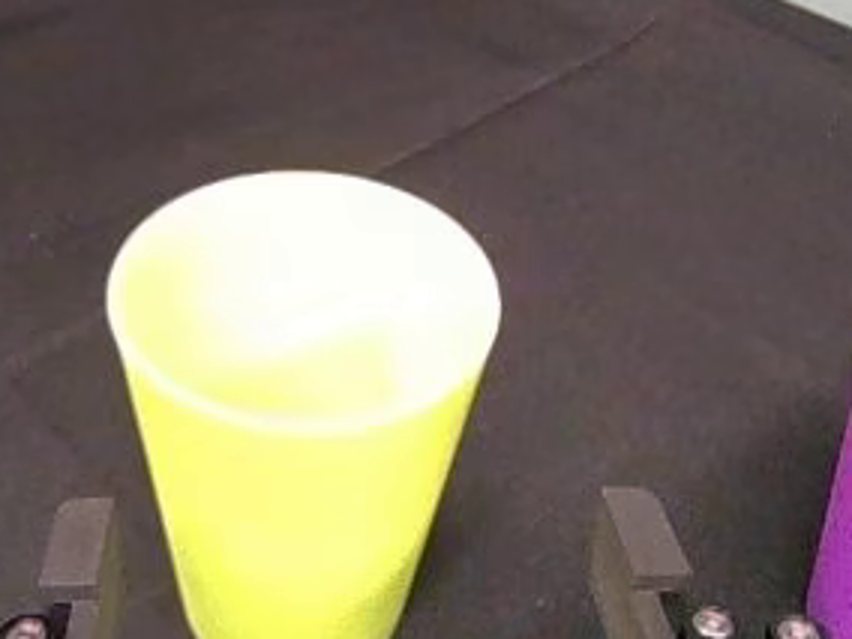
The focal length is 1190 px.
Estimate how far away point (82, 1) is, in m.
0.452
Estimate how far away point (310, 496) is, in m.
0.177
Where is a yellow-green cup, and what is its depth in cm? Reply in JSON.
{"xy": [301, 316], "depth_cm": 22.3}
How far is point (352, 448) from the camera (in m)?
0.169
